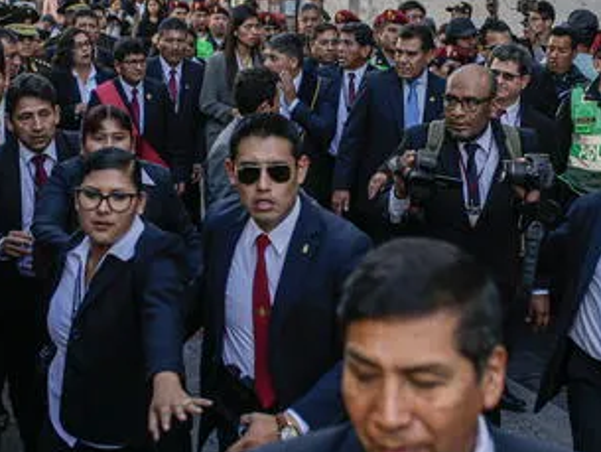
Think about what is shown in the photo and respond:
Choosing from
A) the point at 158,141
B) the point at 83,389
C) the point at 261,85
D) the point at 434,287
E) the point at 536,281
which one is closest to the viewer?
the point at 434,287

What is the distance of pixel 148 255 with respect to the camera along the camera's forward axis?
390 cm

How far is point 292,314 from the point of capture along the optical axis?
12.5 ft

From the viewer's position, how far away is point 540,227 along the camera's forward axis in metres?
5.56

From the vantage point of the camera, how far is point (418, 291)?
6.25 feet

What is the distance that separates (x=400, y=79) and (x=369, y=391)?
579cm

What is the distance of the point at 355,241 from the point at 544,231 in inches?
74.9

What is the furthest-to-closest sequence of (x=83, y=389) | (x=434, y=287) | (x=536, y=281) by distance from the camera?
(x=536, y=281)
(x=83, y=389)
(x=434, y=287)

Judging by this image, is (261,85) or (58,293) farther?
(261,85)

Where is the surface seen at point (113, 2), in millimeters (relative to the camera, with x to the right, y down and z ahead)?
(-3375, -4013, 20324)

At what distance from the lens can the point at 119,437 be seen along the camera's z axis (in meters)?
3.92

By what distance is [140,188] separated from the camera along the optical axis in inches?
158

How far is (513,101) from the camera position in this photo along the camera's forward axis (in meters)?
7.31

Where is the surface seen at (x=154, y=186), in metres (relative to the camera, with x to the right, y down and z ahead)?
(-0.62, -0.17, 4.86)

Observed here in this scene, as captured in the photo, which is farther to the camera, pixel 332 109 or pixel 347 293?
pixel 332 109

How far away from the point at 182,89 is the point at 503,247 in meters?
4.12

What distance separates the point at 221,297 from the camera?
13.1ft

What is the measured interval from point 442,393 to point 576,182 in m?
5.63

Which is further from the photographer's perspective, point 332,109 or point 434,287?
point 332,109

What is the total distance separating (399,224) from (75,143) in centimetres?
167

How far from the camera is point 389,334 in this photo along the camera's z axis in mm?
1892

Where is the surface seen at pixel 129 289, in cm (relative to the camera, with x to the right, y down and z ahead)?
(-58, 21, 389)

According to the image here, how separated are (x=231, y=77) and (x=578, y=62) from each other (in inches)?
117
